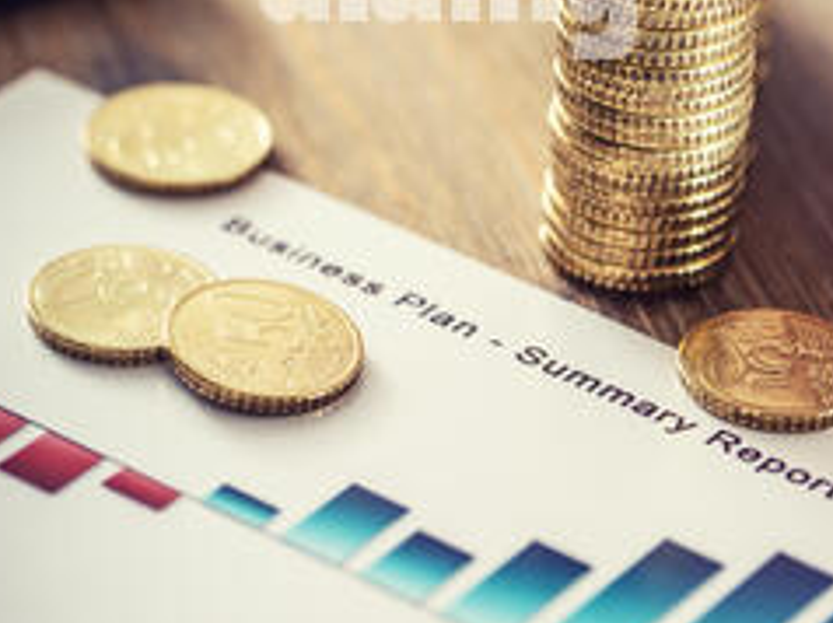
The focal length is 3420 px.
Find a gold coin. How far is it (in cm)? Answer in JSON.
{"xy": [656, 36], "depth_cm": 39.5}
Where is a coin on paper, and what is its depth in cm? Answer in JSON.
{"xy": [264, 348], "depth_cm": 40.0}
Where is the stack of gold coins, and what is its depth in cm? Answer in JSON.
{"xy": [652, 57], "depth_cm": 39.6}
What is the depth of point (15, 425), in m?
0.391
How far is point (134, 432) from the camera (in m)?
0.391
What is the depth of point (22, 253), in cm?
42.0
